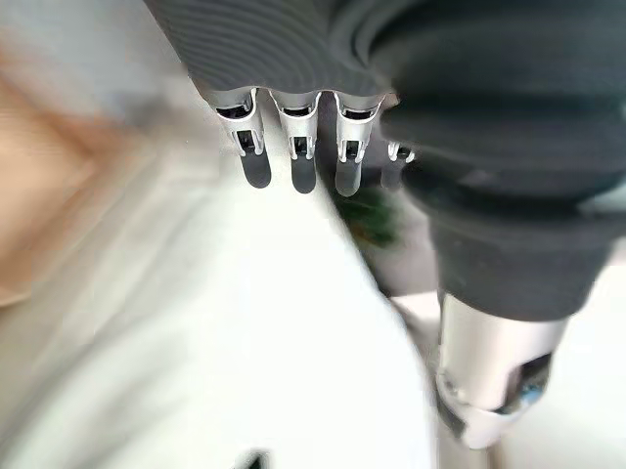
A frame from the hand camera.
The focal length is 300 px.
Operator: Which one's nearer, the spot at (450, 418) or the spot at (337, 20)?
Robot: The spot at (337, 20) is the nearer one.
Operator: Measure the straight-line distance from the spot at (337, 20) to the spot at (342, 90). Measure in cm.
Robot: That's roughly 2.4 cm.
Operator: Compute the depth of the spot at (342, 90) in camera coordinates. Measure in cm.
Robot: Depth: 8.1 cm.
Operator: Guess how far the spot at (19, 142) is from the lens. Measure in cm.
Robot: 49.0 cm.
